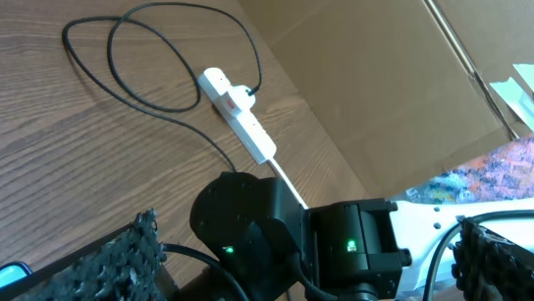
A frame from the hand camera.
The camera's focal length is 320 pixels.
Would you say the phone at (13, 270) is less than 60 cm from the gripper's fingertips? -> yes
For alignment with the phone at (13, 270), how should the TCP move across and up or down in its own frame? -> 24.8 cm left / 15.3 cm down
